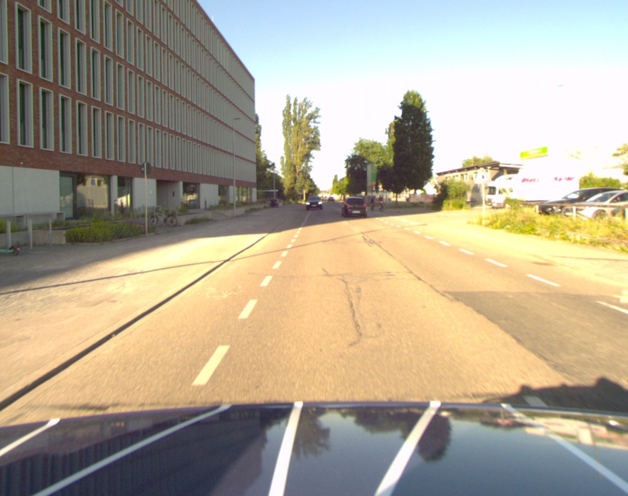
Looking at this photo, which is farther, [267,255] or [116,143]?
[116,143]

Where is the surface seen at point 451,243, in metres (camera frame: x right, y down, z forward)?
(5.40, -0.24, 16.43)

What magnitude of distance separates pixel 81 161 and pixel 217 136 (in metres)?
25.1

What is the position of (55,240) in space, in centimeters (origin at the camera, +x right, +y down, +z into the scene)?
(-914, -29, 1399)

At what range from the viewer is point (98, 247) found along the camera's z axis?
14.0 m

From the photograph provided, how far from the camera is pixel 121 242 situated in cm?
1543

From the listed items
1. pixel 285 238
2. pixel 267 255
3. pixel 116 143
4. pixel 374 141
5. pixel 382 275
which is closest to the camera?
pixel 382 275

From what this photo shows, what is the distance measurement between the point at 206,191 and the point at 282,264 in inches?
1315

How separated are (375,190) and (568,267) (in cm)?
6582

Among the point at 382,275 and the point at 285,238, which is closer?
the point at 382,275

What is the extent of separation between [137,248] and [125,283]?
239 inches

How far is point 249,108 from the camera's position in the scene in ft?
198

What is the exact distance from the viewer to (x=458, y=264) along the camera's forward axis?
11185 millimetres

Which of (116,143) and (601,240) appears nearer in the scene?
(601,240)

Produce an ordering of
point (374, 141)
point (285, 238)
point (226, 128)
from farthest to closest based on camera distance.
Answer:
point (374, 141) > point (226, 128) > point (285, 238)

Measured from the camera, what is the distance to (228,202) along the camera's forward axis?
4460cm

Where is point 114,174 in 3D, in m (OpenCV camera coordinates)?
(-12.49, -4.59, 24.50)

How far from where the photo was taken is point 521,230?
15.8 m

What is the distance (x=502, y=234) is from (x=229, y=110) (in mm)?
40916

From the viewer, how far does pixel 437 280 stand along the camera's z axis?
8.98 meters

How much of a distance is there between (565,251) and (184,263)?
11.4 m

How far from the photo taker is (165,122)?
31.5 m

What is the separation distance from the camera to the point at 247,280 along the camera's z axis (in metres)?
8.83
